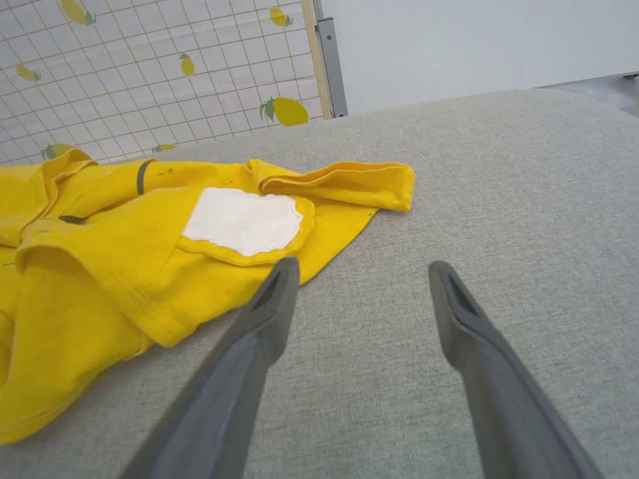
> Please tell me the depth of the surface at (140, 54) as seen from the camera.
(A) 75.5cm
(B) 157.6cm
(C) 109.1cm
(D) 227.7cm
A
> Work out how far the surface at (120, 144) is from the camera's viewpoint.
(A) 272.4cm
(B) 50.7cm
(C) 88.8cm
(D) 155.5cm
C
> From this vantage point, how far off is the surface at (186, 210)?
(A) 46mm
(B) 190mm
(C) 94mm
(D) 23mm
B
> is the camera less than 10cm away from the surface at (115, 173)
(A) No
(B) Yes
A
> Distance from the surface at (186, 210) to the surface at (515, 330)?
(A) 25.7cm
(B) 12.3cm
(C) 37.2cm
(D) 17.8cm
D
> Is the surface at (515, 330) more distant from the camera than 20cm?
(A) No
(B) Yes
A
